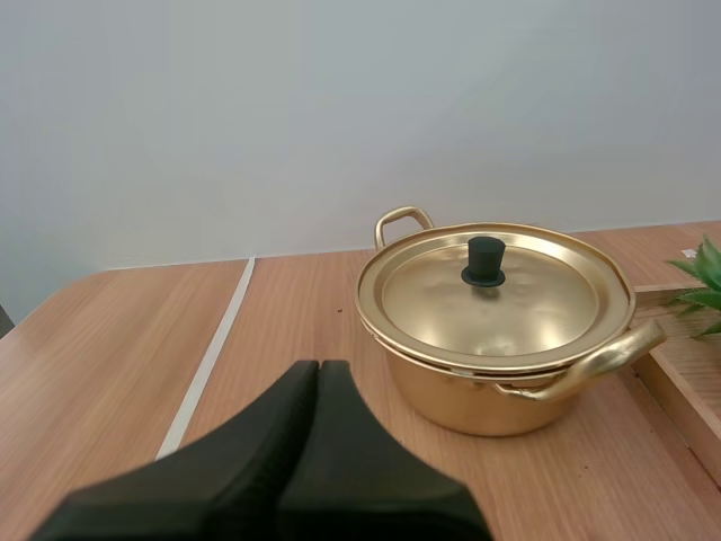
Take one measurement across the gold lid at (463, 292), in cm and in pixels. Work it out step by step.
Physical span ~ 16.3 cm
Edges: (360, 277), (629, 318)
Span in pixels = sqrt((629 - 360)**2 + (318 - 277)**2) = 272 px
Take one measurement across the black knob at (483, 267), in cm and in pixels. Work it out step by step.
Physical span ~ 3.1 cm
Edges: (483, 237), (483, 286)
Span in pixels = 286 - 237 = 49 px
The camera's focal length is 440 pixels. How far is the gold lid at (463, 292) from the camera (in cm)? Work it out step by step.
Distance from the camera = focal length * physical span / span in pixels = 440 * 16.3 / 272 = 26.4 cm
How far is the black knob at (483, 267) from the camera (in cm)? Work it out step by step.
Distance from the camera = focal length * physical span / span in pixels = 440 * 3.1 / 49 = 27.8 cm
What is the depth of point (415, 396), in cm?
26.9
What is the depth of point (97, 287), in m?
0.475
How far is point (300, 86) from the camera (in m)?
0.408
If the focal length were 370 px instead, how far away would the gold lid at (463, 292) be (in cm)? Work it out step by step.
Distance from the camera = focal length * physical span / span in pixels = 370 * 16.3 / 272 = 22.2 cm
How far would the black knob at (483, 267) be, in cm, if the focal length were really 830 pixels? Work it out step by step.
Distance from the camera = focal length * physical span / span in pixels = 830 * 3.1 / 49 = 52.5 cm
